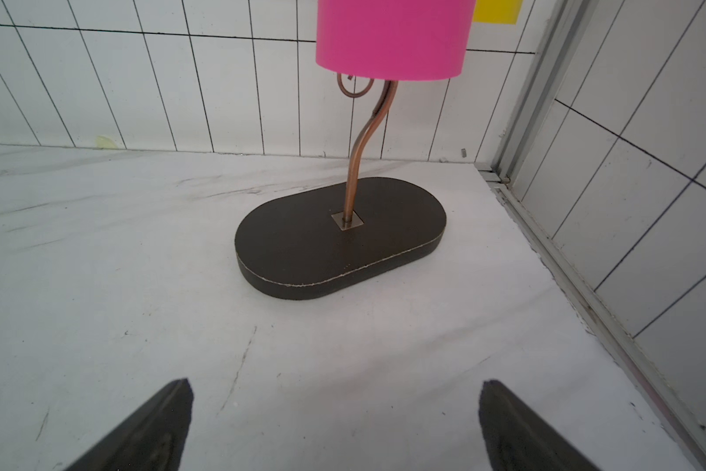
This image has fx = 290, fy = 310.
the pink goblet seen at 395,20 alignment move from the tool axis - Right by 2.6 cm and up by 10.7 cm
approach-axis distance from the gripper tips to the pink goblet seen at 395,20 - 9.5 cm
